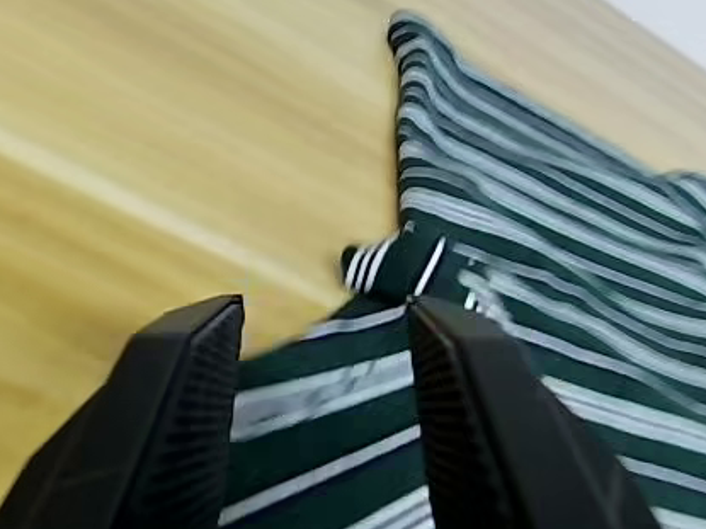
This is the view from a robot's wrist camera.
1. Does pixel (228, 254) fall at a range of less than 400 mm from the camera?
yes
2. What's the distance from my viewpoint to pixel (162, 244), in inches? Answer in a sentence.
Pixel (162, 244) is at a depth of 5.9 in.
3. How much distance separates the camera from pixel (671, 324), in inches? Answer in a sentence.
Pixel (671, 324) lies at roughly 10.6 in from the camera.
